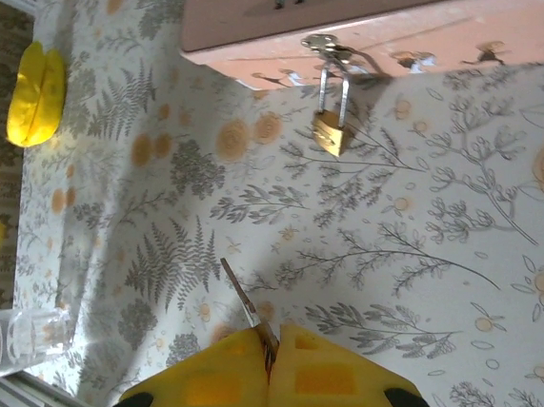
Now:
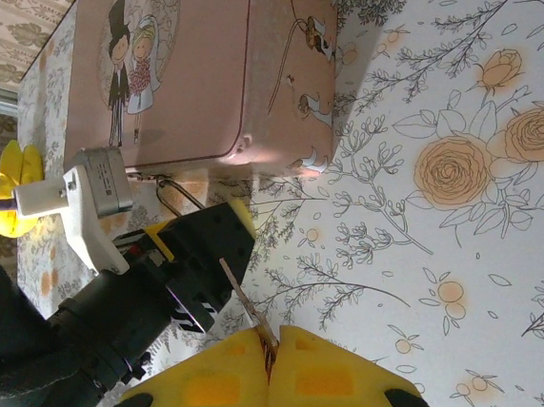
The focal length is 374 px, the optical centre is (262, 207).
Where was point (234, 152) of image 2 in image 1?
moved
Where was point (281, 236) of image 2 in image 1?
[363, 199]
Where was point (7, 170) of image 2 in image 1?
[28, 73]
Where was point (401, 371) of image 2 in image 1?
[476, 346]
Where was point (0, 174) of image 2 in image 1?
[20, 76]
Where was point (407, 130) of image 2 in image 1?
[536, 119]
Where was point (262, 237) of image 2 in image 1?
[340, 196]
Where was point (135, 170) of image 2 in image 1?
moved
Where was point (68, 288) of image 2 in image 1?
[86, 210]
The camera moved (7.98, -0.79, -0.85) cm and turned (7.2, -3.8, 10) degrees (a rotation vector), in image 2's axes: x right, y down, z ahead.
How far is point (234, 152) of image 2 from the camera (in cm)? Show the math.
Match in image 1: it moved, so can't triangulate
Estimated depth ≈ 19.8 cm
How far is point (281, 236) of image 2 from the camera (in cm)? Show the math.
Match in image 1: (363, 199)
Lens distortion: small
Corrected for the turn = (363, 199) rotated by (-7.2, 3.8, -10) degrees = (391, 226)
Parallax in x = 391 − 281 = 110 px
Pixels from centre = 391 − 262 = 129 px
Depth = (focal length × move right − pixels from centre × move ahead) / parallax = (374 × 7.98 − 129 × (-0.85)) / 110 = (2984.52 − (-109.65)) / 110 = 3094.17 / 110 = 28.1 cm
